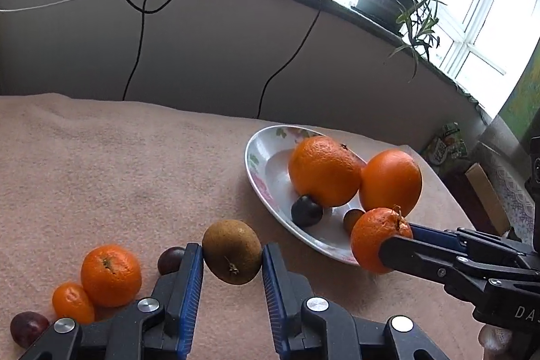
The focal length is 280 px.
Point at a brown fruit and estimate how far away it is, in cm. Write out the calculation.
Location: (232, 251)
Edge pixels: (231, 219), (231, 284)
Apparent span = 284 - 219 = 65 px
Physical span ≈ 2.8 cm
Distance from the camera = focal length * physical span / apparent span = 280 * 2.8 / 65 = 12.1 cm
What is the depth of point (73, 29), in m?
0.327
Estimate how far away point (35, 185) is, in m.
0.184
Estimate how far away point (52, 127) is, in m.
0.230
